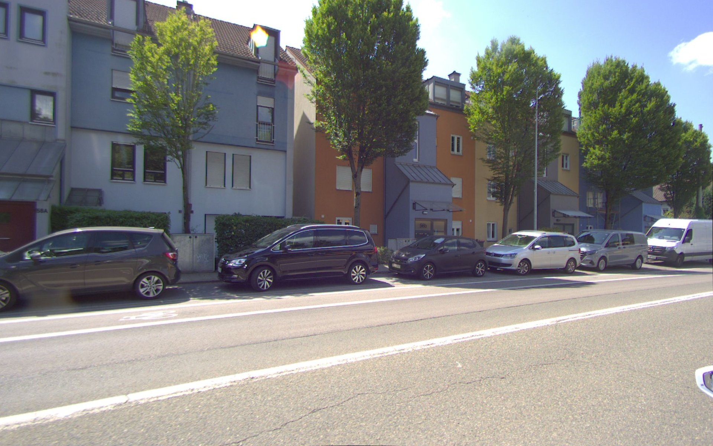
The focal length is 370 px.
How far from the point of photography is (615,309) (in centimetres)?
666

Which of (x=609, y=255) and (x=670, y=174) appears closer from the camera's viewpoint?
(x=609, y=255)

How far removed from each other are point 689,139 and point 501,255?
28.4 metres

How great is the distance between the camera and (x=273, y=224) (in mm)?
13313

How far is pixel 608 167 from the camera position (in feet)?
82.1

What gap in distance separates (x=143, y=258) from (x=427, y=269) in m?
8.42

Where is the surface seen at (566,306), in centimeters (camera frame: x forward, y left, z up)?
(713, -404, -151)

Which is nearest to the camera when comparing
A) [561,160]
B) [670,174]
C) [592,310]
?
[592,310]

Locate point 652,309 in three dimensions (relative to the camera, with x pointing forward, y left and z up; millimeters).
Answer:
(6890, -5522, -1514)

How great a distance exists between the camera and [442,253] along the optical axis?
12894 millimetres

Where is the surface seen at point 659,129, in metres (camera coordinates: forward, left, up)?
(24.26, -19.93, 6.12)

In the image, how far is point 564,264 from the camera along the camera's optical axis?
15.9 m

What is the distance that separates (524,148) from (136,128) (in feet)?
66.3

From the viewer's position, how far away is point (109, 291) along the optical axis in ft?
29.1

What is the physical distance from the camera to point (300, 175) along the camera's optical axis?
834 inches

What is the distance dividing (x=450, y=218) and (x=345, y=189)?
25.2 feet

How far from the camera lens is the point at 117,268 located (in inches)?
318

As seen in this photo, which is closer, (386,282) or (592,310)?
(592,310)

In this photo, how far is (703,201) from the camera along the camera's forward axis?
3808 cm

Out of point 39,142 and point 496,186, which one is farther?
point 496,186

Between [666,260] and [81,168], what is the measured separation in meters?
30.4

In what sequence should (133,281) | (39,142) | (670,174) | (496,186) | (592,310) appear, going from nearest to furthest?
(592,310) → (133,281) → (39,142) → (496,186) → (670,174)

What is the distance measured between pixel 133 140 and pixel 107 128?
9.60 ft
